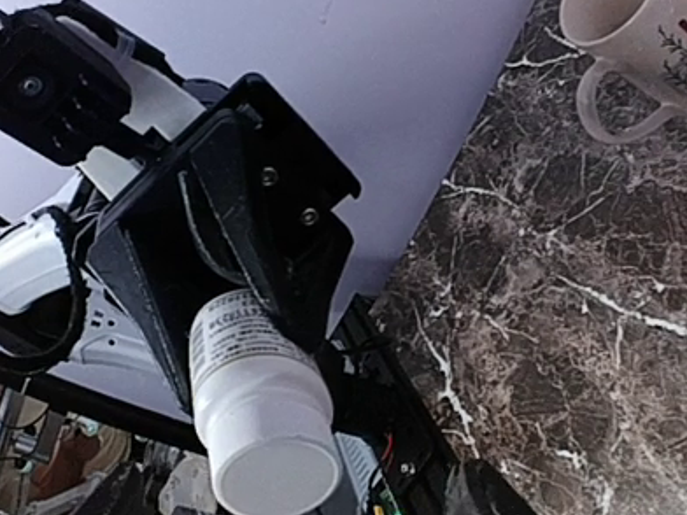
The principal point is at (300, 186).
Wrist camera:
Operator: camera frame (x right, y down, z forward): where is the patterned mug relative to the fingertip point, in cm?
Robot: (23.2, -13.8, 21.7)
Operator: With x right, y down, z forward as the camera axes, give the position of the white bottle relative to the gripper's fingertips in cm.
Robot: (-0.9, -0.7, 3.2)
